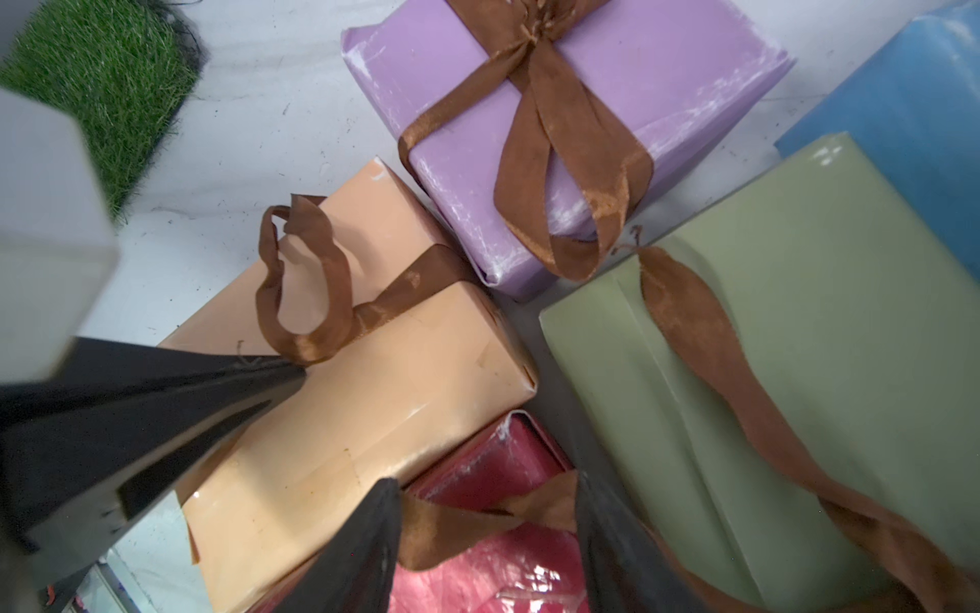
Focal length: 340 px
The tied brown bow seen at (x=563, y=120) vs. the lilac box seen at (x=679, y=65): which is closer to the gripper fingertips?
The tied brown bow
To widen the gripper's gap from the brown ribbon bow seen at (x=440, y=266), is a move to the left or to the right needed?
Right
Which vertical direction in the frame gets the tied brown bow seen at (x=563, y=120) over to the brown ribbon bow seen at (x=440, y=266)?
Down
